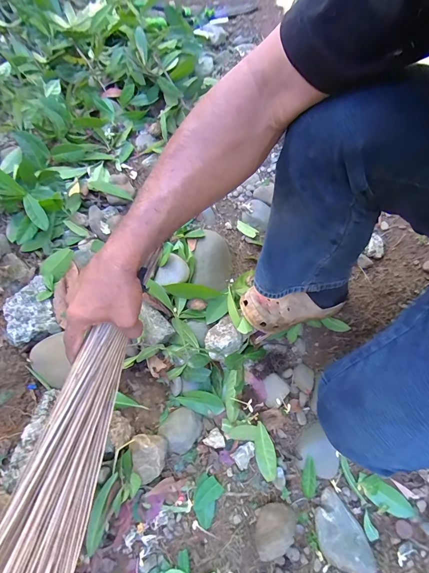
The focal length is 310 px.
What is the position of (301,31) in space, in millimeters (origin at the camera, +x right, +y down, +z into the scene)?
(69, -201, 244)

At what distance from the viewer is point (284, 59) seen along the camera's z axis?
0.871 ft

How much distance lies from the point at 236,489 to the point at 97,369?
1.134 ft

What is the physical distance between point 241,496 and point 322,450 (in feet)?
0.52

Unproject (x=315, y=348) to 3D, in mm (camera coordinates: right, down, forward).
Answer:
(208, 127, 637)

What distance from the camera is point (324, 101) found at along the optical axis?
28.0cm

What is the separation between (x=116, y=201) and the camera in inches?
28.50

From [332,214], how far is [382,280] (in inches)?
16.83

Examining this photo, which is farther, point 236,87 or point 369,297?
point 369,297

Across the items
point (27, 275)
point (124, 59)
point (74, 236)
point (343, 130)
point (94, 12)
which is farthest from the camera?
point (94, 12)

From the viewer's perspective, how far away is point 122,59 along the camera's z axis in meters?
0.79

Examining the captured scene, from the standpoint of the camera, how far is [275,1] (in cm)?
113.5

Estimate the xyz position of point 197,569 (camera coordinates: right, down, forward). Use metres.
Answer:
(-0.026, 0.434, 0.475)

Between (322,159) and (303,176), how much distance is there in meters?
0.04

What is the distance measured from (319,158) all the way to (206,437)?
1.548ft

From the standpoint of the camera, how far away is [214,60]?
95.8 centimetres

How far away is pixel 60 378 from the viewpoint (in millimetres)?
526

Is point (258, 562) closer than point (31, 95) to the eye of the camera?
Yes

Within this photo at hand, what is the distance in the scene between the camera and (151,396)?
581 millimetres

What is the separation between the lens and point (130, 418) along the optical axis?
0.55 metres

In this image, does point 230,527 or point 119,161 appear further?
point 119,161

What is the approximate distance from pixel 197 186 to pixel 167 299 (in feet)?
1.12

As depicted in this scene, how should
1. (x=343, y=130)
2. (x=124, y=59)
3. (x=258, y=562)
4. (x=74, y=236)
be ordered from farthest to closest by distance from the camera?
(x=124, y=59) > (x=74, y=236) > (x=258, y=562) > (x=343, y=130)
